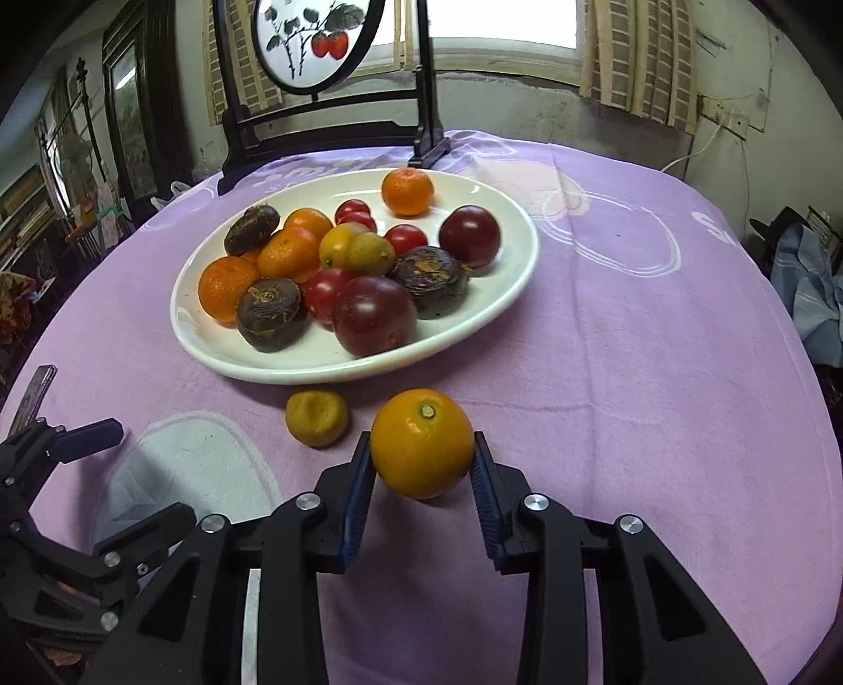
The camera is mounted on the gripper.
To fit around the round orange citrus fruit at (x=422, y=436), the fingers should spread 0.035 m.
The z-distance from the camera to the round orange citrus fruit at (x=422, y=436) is 0.095 m.
